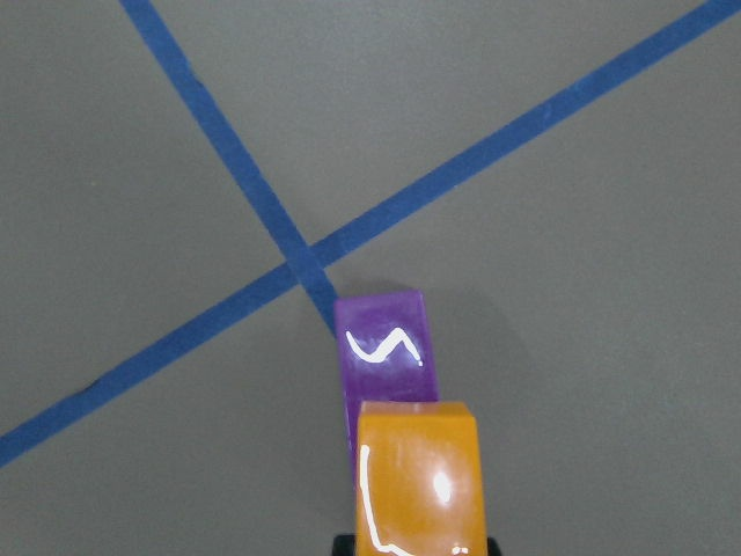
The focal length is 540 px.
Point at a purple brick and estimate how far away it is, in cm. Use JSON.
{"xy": [384, 346], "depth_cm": 18.4}
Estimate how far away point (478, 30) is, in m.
0.204
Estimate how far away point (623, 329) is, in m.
0.205
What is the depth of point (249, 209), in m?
0.203
